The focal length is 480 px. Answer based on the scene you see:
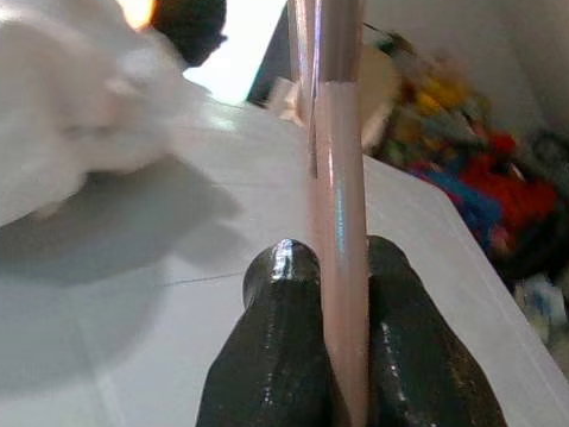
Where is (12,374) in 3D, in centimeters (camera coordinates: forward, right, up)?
(14.6, -8.2, -4.9)

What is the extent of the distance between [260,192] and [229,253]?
0.117m

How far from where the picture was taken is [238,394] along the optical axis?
5.9cm

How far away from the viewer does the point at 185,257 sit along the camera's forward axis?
24.5cm

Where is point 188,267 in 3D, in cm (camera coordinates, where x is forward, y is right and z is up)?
(23.8, -4.7, -2.6)

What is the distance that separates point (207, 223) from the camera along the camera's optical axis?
28.9 cm

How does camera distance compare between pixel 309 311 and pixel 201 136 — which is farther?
pixel 201 136

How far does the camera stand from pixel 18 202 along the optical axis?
0.192 meters

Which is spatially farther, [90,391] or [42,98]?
[42,98]

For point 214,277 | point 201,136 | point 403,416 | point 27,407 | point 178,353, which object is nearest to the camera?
point 403,416

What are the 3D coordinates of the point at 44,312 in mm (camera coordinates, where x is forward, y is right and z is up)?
(172, -85, -35)

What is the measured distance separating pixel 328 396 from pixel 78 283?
15.9 centimetres

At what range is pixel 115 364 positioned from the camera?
0.546ft

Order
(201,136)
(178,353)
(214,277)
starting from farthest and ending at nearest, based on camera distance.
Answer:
1. (201,136)
2. (214,277)
3. (178,353)

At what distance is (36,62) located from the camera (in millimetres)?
189

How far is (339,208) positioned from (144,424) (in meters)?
0.116

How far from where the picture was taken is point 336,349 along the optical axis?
6.3cm

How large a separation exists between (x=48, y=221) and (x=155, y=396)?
0.100 metres

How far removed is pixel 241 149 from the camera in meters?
0.459

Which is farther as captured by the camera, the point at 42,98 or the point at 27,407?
the point at 42,98

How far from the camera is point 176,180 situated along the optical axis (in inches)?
12.75

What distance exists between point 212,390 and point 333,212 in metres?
0.030
